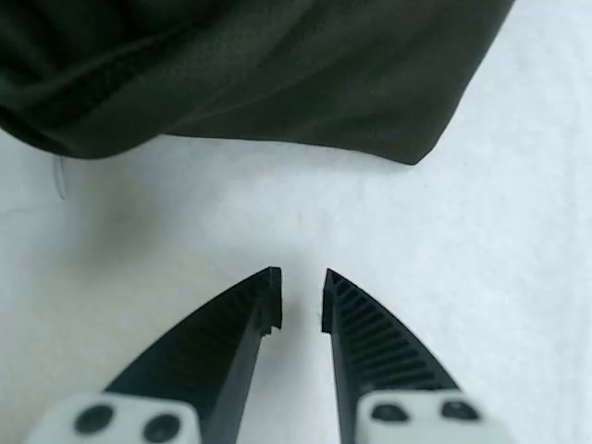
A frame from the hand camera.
**Question:** Estimate the extra distance from the camera to the surface at (304, 320) compared with the surface at (429, 358).
**Answer:** Approximately 4.0 cm.

**Question:** What's the depth of the surface at (524, 345) in this frame?
**Answer:** Approximately 12.8 cm.

**Question:** What's the camera depth reading for the surface at (567, 335)?
**Answer:** Approximately 12.8 cm.

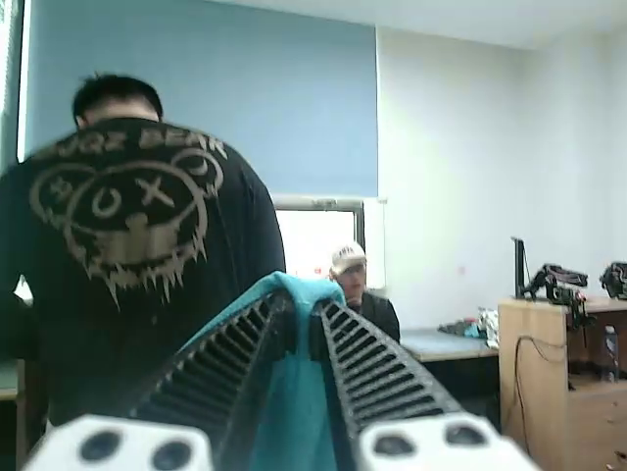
**Question:** Estimate the extra distance from the camera to the surface at (387, 237) compared with the surface at (602, 282).
**Answer:** Approximately 67.3 cm.

**Question:** What's the depth of the surface at (138, 60) in this frame?
**Answer:** Approximately 231.7 cm.

**Question:** What's the camera depth reading for the surface at (570, 42)?
**Answer:** Approximately 289.0 cm.

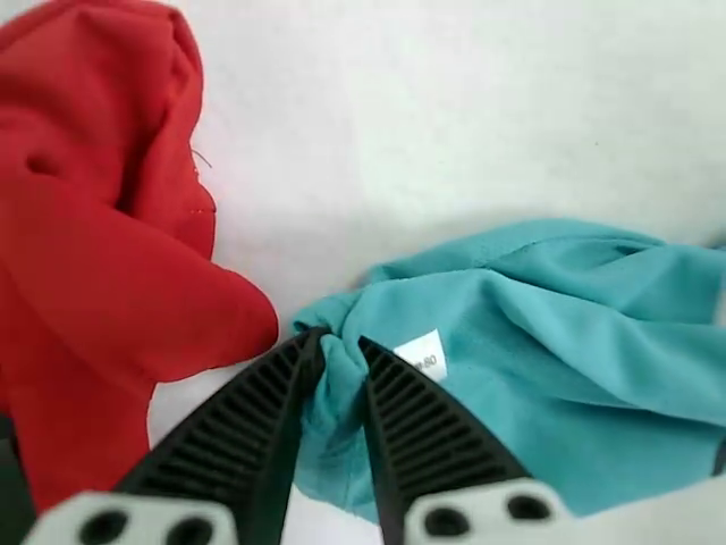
**Question:** What's the depth of the surface at (302, 335) in this frame?
**Answer:** Approximately 13.0 cm.

**Question:** What's the camera depth reading for the surface at (242, 318)?
**Answer:** Approximately 15.3 cm.

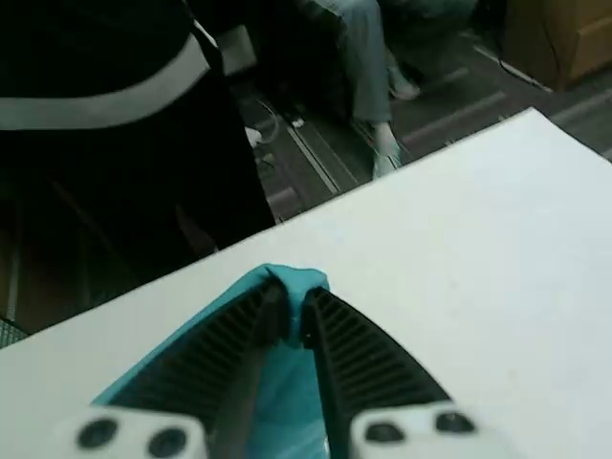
**Question:** What's the depth of the surface at (245, 251) in this frame?
**Answer:** Approximately 53.6 cm.

**Question:** What's the camera depth reading for the surface at (538, 362)?
**Answer:** Approximately 38.1 cm.

